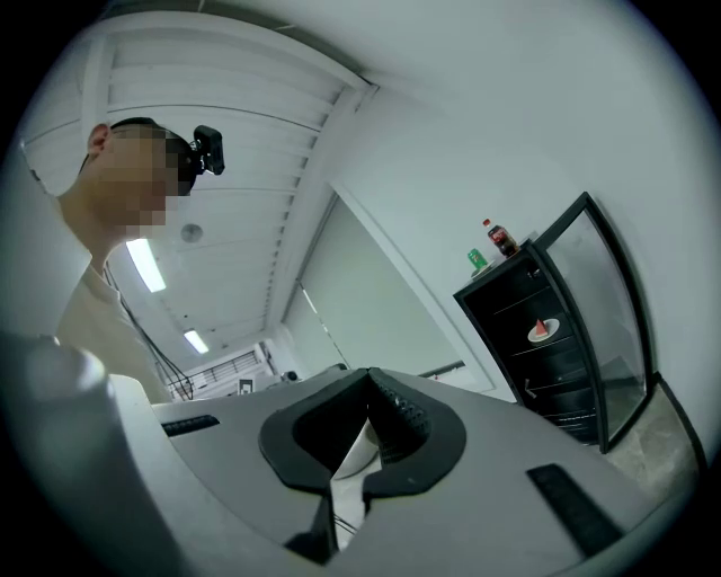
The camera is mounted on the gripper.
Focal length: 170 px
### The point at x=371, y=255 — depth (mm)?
1576 millimeters

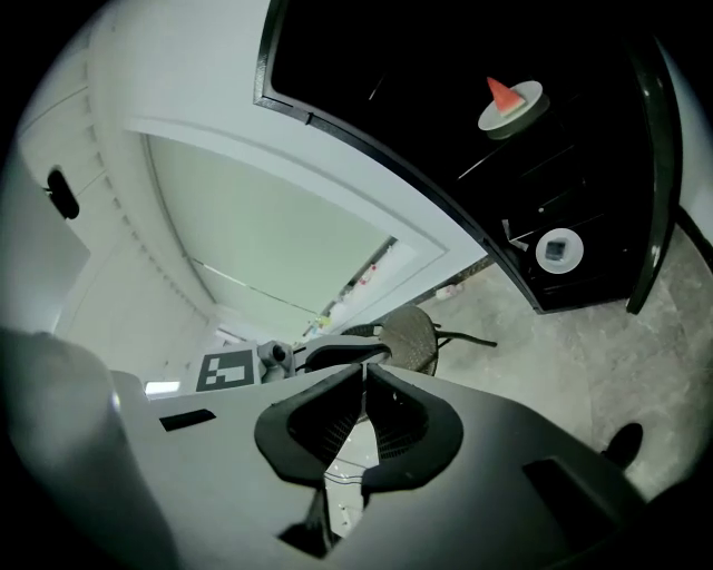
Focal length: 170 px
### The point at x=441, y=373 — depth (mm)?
837 millimeters

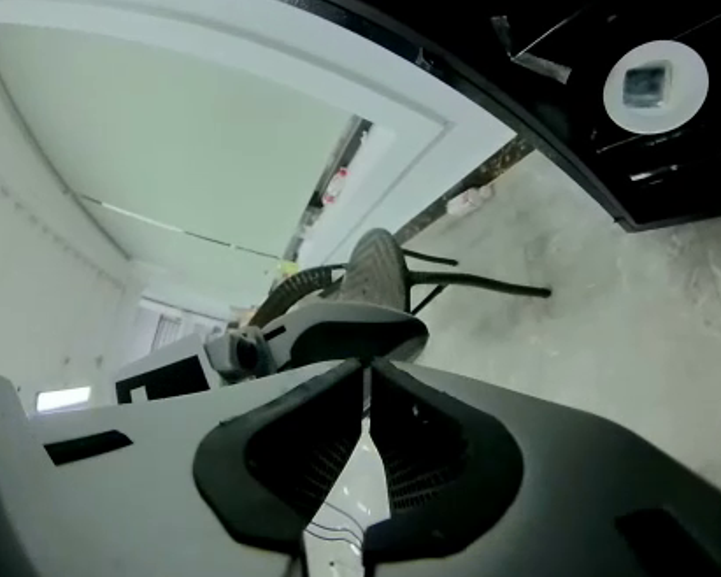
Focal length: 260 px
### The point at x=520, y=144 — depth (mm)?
593 millimeters

